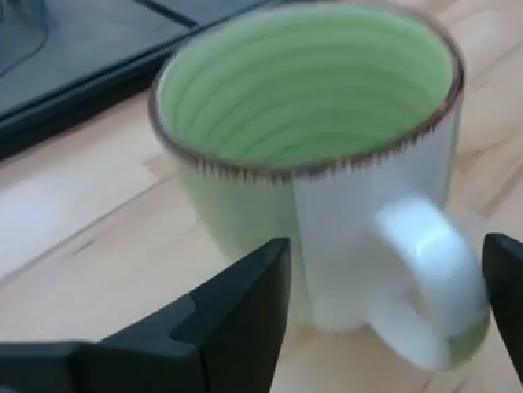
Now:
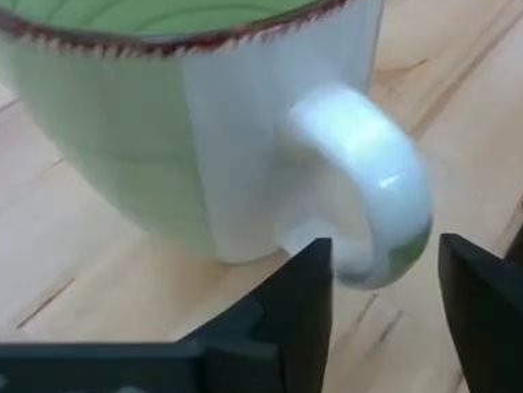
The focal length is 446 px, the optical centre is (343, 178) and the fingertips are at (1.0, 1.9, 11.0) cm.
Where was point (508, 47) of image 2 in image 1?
out of view
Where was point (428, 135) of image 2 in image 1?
[501, 210]
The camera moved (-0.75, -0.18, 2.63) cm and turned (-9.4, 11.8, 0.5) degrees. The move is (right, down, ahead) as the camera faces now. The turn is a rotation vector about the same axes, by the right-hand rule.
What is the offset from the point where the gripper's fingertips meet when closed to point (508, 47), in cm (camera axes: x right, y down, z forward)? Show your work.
In image 1: out of view, so can't triangulate
Depth by eye ≈ 24.6 cm
Right of the camera = (x - centre x) · depth / focal length = (508 - 343) · 24.6 / 446 = 9.1 cm
Down from the camera = (y - centre y) · depth / focal length = (47 - 178) · 24.6 / 446 = -7.2 cm
From the fingertips = (right, down, depth) - fingertips = (9.1, -7.2, 24.6) - (1.0, 1.9, 11.0) = (8.1, -9.1, 13.6) cm
Would the fingertips close on that exact spot? no
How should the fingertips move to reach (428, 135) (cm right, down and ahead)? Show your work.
In image 1: (501, 210)
Lens distortion: small
Without the rotation = (501, 210) rotated by (9.4, -11.8, -0.5) degrees = (403, 136)
Shift in x = 403 - 428 = -25 px
Pixels from centre = 403 - 343 = 60 px
Depth = (focal length · move right - pixels from centre · move ahead) / shift = (446 · (-0.75) - 60 · 2.63) / (-25) = (-334.5 - 157.8) / (-25) = -492.3 / (-25) = 19.7 cm
Right of the camera = (x - centre x) · depth / focal length = (428 - 343) · 19.7 / 446 = 3.8 cm
Down from the camera = (y - centre y) · depth / focal length = (135 - 178) · 19.7 / 446 = -1.9 cm
From the fingertips = (right, down, depth) - fingertips = (3.8, -1.9, 19.7) - (1.0, 1.9, 11.0) = (2.8, -3.8, 8.7) cm
Would the fingertips close on that exact spot? no
